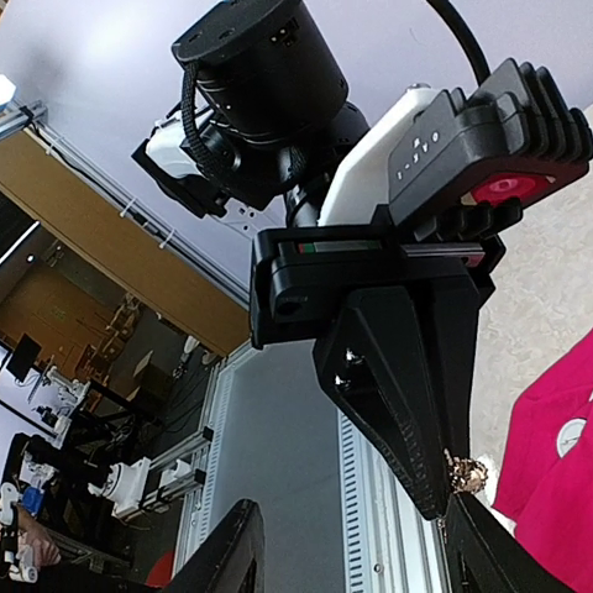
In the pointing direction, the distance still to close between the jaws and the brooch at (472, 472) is 2.8 centimeters.
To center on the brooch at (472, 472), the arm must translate right.
